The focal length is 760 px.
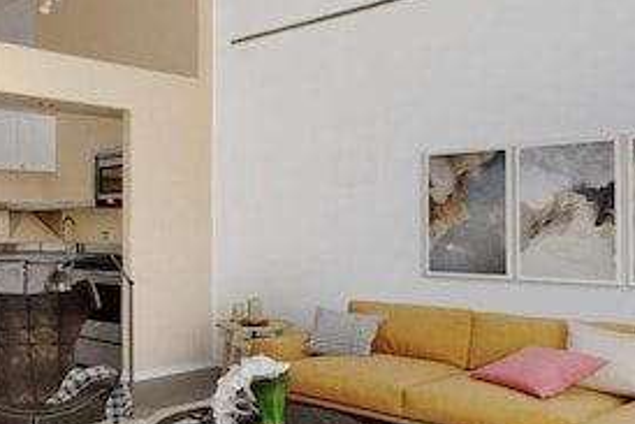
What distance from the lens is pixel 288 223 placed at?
6131mm

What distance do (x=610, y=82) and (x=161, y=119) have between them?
3.25 meters

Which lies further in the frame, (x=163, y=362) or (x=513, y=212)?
(x=163, y=362)

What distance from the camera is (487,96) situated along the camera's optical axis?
5.16 meters

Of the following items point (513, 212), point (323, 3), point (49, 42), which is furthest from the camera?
point (49, 42)

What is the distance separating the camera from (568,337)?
14.9 ft

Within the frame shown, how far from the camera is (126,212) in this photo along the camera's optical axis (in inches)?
232

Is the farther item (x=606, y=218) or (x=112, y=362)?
(x=112, y=362)

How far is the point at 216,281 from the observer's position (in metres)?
6.59

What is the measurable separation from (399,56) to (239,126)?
1.57 meters

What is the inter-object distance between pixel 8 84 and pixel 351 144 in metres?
2.50

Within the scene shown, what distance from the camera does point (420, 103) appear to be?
5446 millimetres

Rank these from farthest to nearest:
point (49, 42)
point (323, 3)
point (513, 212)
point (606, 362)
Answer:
1. point (49, 42)
2. point (323, 3)
3. point (513, 212)
4. point (606, 362)

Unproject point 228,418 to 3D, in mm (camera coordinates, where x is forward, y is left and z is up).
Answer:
(3295, 395, -906)

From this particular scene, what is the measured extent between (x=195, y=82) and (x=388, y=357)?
9.71 feet

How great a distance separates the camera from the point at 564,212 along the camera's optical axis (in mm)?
4837

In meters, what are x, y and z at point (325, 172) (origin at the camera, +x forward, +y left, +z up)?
(5.93, -0.03, 0.29)

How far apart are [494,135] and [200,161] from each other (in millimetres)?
2532

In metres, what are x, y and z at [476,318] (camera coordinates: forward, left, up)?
(4.94, -0.94, -0.66)

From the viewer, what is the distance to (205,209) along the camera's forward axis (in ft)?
21.5

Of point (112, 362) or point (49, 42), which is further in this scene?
point (49, 42)

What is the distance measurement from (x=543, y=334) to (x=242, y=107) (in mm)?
3066

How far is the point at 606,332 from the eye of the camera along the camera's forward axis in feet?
14.5
